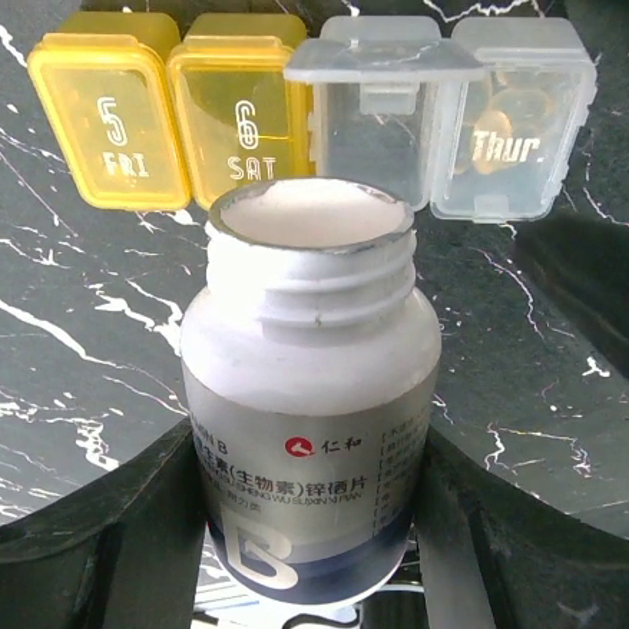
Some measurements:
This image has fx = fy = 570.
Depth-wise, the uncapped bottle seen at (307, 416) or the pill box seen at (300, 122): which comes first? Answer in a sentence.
In this photo, of the uncapped bottle seen at (307, 416) and the pill box seen at (300, 122), the one closer to the camera is the uncapped bottle.
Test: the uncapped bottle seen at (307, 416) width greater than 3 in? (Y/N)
N.
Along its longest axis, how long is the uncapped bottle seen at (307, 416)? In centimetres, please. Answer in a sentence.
The overall length of the uncapped bottle seen at (307, 416) works out to 8.9 cm.
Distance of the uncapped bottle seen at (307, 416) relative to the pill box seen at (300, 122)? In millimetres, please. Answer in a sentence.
The straight-line distance between the pill box seen at (300, 122) and the uncapped bottle seen at (307, 416) is 66 mm.
